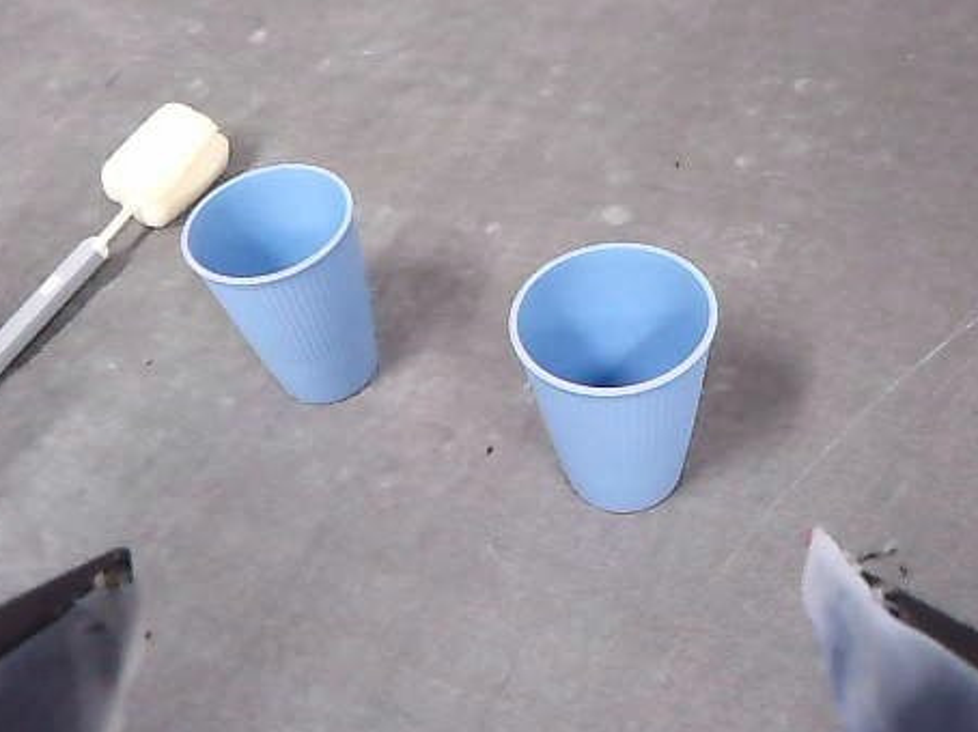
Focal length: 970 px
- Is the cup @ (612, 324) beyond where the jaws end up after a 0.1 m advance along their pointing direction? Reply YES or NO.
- YES
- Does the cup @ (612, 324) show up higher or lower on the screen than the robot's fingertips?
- higher
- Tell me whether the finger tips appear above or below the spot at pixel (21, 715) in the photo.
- above
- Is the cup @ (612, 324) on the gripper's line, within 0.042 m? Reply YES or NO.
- NO
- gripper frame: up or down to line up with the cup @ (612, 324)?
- down
